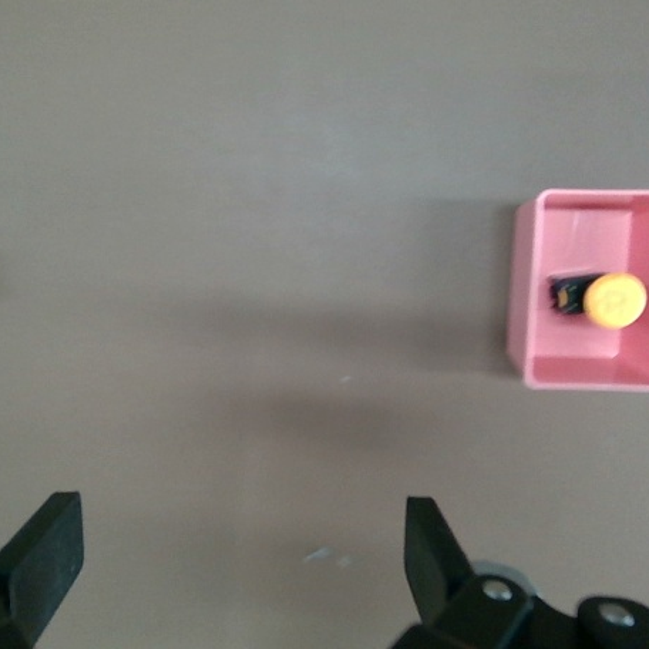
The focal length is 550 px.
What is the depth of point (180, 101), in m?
0.465
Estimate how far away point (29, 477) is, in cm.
52.3
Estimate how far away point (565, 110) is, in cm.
44.0
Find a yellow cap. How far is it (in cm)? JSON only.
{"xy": [615, 296], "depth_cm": 38.2}
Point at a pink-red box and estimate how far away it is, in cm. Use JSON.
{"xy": [574, 232], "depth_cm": 45.2}
